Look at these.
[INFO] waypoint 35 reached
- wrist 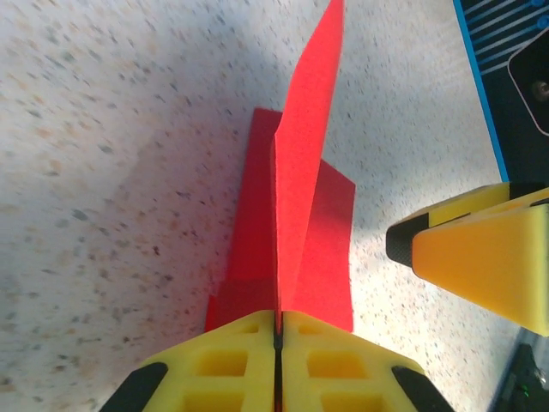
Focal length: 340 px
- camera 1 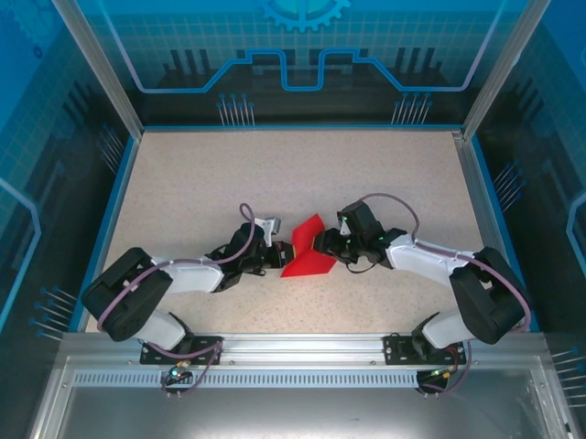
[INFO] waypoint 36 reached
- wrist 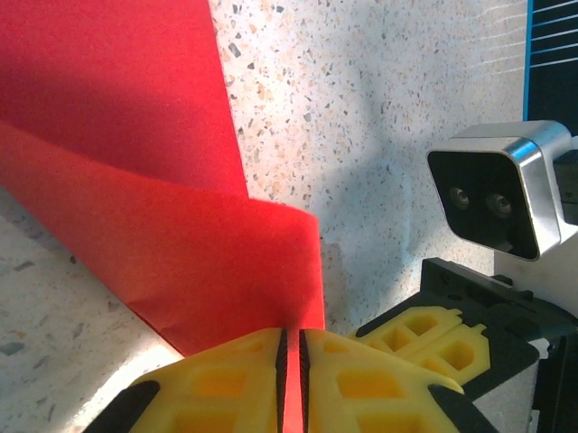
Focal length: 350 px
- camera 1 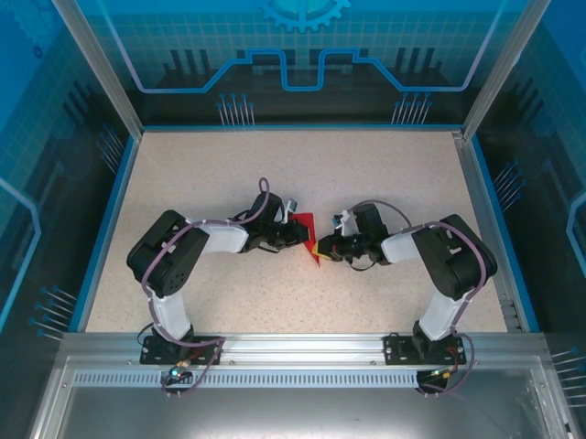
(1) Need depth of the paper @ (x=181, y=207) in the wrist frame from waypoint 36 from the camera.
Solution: That's 7.9 cm.
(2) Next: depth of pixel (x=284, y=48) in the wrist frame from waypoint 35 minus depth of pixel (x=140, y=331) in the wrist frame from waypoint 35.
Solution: My estimate is 8.7 cm.
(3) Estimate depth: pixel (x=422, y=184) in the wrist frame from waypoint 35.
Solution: The camera is 30.9 cm from pixel (x=422, y=184) in the wrist frame from waypoint 35.
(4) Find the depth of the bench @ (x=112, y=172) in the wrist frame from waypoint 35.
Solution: The camera is 12.3 cm from the bench @ (x=112, y=172) in the wrist frame from waypoint 35.
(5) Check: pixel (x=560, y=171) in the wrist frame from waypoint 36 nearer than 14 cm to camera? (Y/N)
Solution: Y
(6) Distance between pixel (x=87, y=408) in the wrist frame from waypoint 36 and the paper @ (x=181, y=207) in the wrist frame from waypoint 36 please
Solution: Estimated: 5.6 cm.
